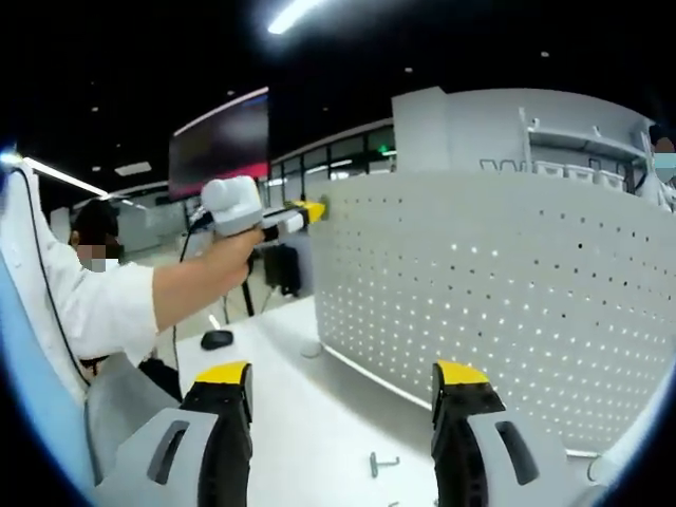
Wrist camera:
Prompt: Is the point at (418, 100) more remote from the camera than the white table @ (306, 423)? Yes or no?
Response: Yes.

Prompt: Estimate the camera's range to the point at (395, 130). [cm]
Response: 261.6 centimeters.

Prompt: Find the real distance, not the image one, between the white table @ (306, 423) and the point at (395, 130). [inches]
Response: 125.6 inches.

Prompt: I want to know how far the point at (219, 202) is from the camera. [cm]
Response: 23.3 centimeters.

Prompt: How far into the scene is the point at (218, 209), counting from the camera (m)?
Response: 0.239 meters.

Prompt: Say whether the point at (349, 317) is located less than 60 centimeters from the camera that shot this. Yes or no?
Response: Yes.

